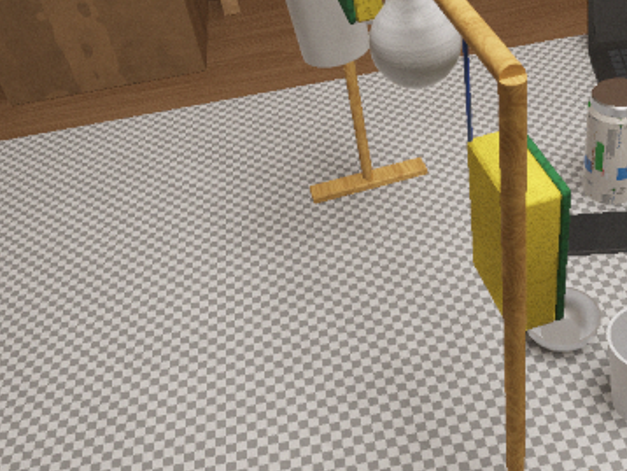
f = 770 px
What's the depth to the bowl at pixel column 573, row 324, in millimeters?
=> 798
Depth-wise, the jar at pixel column 615, row 140 or pixel column 494, row 210: which comes first?
=> pixel column 494, row 210
What is the distance between the camera and pixel column 132, row 100, in millimeters?
=> 2650
Pixel column 508, row 422: less than 300 mm from camera?
=> No
